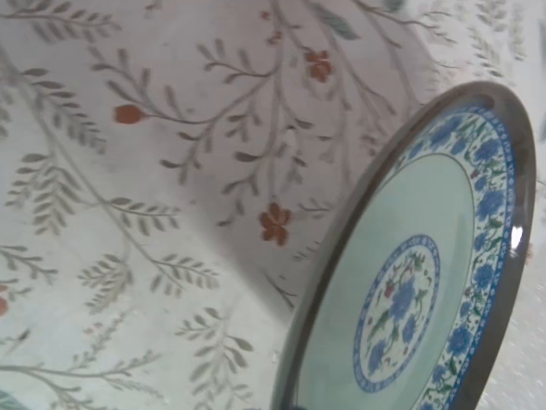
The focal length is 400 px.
What's the distance to the plate at (x=407, y=282) from the camera position? I need it in cm. Answer: 13.3 cm
how far point (x=447, y=325) from the plate at (x=407, y=282)
I need it in cm. Answer: 3.8 cm
Where along the depth axis is point (x=447, y=325), counting from the camera? I need it in cm. Answer: 15.5 cm
does point (x=217, y=131) sit further than 7 cm away from the lens
Return a boolean. Answer: True
Which is at less depth: point (x=252, y=208) or point (x=64, y=37)? Answer: Point (x=64, y=37)
What's the depth of point (x=52, y=14) in this frame? I need it in cm. Answer: 14.4 cm
